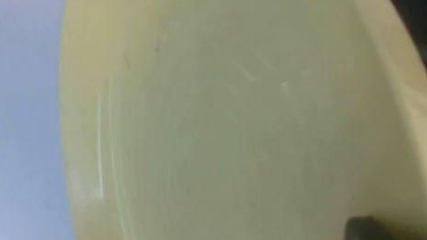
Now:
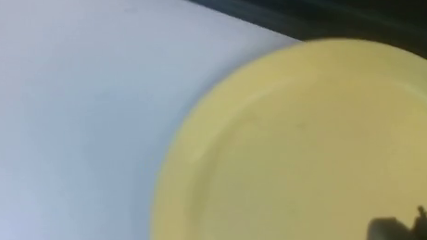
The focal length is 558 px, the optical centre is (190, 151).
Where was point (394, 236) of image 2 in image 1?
on the gripper
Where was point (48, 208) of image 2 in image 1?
[48, 216]
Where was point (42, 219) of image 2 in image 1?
[42, 225]
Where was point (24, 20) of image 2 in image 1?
[20, 47]
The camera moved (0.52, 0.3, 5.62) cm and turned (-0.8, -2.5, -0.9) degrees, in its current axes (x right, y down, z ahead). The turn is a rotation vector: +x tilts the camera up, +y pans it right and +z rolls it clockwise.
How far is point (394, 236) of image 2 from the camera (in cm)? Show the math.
Same point in image 1: it moves with the camera, so can't triangulate
Depth ≈ 10.3 cm
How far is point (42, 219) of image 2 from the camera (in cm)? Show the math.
Same point in image 1: (42, 225)
Lens distortion: small
Corrected for the turn = (42, 225) rotated by (0.8, 2.5, 0.9) degrees = (67, 214)
Shift in x = 67 − 42 = 25 px
Pixels from centre = 67 − 190 = -123 px
Depth = (focal length × move right − pixels from centre × move ahead) / shift = (558 × 0.52 − (-123) × 5.62) / 25 = (290.16 − (-691.26)) / 25 = 981.42 / 25 = 39.3 cm
